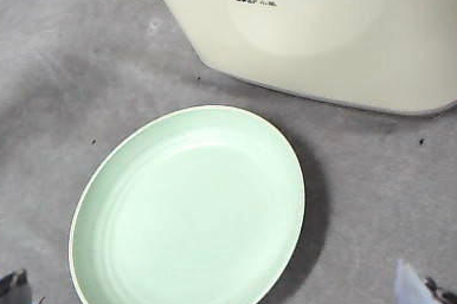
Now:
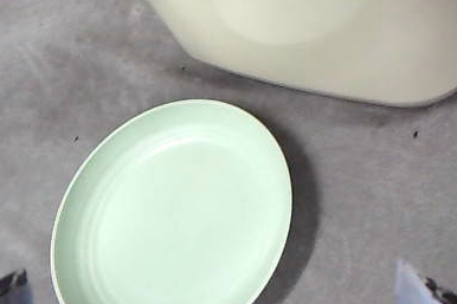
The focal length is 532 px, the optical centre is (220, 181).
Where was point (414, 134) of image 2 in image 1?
[421, 141]
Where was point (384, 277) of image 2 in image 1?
[391, 272]
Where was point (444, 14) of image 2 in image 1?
[452, 27]
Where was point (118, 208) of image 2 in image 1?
[135, 207]
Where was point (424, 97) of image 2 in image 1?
[430, 106]
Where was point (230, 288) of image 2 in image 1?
[243, 281]
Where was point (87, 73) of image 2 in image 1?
[105, 81]
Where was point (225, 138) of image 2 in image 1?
[240, 143]
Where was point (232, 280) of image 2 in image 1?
[245, 275]
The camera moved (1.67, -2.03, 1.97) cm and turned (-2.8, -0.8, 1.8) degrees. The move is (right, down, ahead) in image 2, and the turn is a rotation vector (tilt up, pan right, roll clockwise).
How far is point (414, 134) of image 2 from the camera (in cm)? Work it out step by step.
Same point in image 1: (421, 141)
Lens distortion: small
Corrected for the turn = (421, 141) rotated by (2.8, 0.8, -1.8) degrees = (429, 108)
Disparity in y = 108 − 134 = -26 px
Pixels from centre = 108 − 181 = -73 px
Depth = (focal length × move down − pixels from centre × move ahead) ÷ disparity = (532 × (-2.03) − (-73) × 1.97) ÷ (-26) = (-1079.96 − (-143.81)) ÷ (-26) = -936.15 ÷ (-26) = 36.0 cm
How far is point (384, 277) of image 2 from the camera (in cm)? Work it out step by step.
Same point in image 1: (391, 272)
Lens distortion: small
Corrected for the turn = (391, 272) rotated by (2.8, 0.8, -1.8) degrees = (400, 240)
Disparity in y = 240 − 277 = -37 px
Pixels from centre = 240 − 181 = 59 px
Depth = (focal length × move down − pixels from centre × move ahead) ÷ disparity = (532 × (-2.03) − 59 × 1.97) ÷ (-37) = (-1079.96 − 116.23) ÷ (-37) = -1196.19 ÷ (-37) = 32.3 cm
